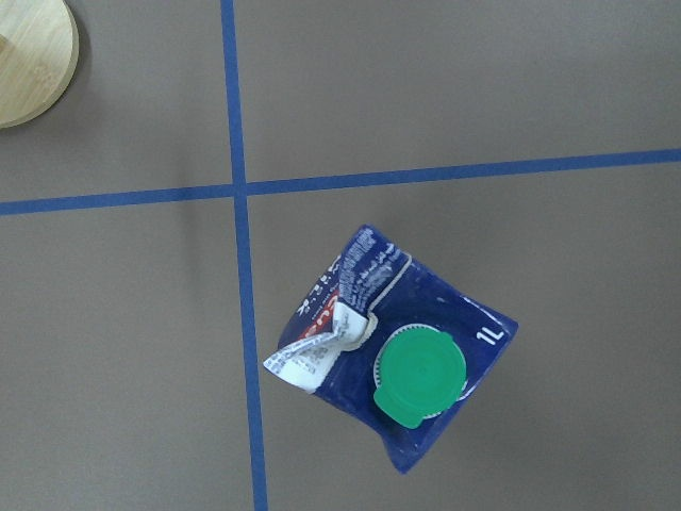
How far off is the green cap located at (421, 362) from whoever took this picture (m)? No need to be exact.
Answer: 0.18 m
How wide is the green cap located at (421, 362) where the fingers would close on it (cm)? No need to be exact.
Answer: 4 cm
